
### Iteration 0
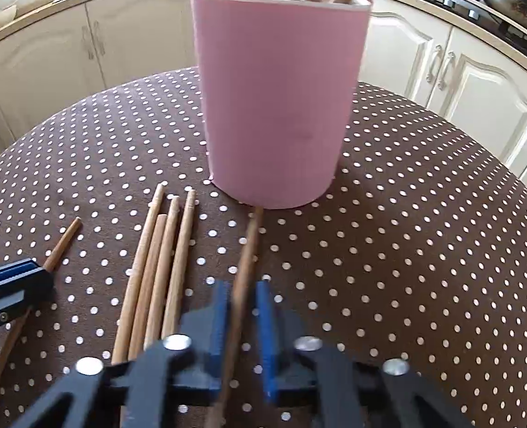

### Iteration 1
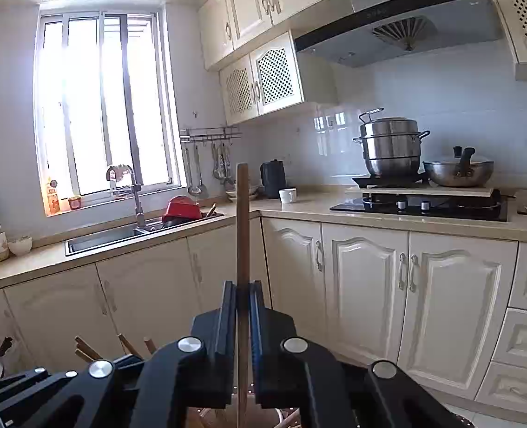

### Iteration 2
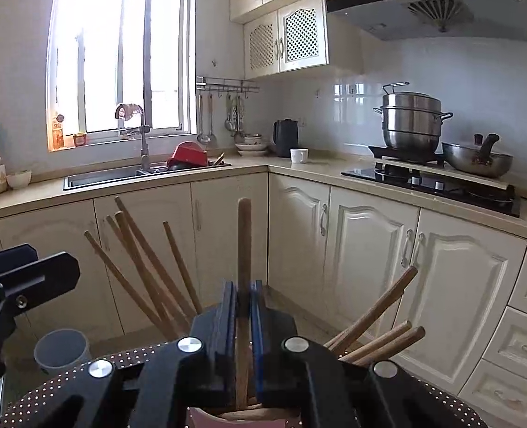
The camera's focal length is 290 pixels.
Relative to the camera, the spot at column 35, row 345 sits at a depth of 876 millimeters.
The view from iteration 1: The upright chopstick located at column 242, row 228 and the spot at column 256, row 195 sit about 1885 millimeters from each other.
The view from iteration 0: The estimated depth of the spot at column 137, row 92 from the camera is 243 millimeters.
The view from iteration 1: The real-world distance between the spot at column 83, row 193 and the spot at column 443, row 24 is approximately 2094 millimeters.
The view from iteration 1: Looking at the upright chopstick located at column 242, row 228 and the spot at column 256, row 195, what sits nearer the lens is the upright chopstick located at column 242, row 228.
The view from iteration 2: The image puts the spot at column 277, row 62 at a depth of 1642 millimeters.
